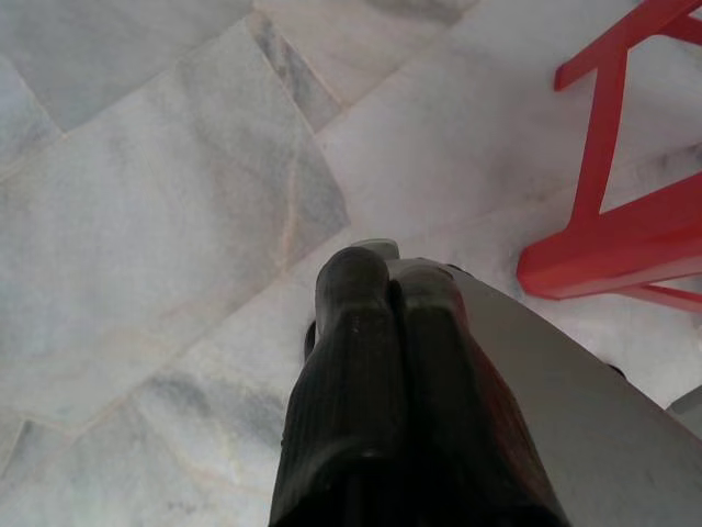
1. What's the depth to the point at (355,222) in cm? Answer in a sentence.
Seen from the camera, the point at (355,222) lies at a depth of 58.1 cm.
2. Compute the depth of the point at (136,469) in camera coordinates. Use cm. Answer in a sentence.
The point at (136,469) has a depth from the camera of 54.0 cm.
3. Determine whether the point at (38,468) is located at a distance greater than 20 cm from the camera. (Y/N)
Y
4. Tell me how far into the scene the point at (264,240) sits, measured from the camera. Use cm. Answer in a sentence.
The point at (264,240) is at a depth of 57.4 cm.
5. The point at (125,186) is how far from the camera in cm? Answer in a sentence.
From where the picture was taken, the point at (125,186) is about 58.0 cm away.
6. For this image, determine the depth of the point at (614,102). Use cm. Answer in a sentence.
The distance from the camera to the point at (614,102) is 47.0 cm.
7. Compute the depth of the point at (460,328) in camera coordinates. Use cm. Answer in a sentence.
From the viewpoint of this photo, the point at (460,328) is 6.7 cm away.
